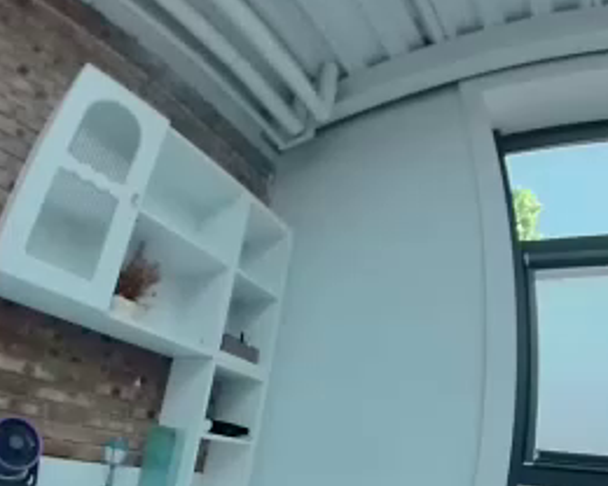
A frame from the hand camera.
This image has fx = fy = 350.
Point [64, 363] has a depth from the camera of 887 mm.
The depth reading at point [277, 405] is 1344 mm.
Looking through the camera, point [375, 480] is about 1011 mm away.
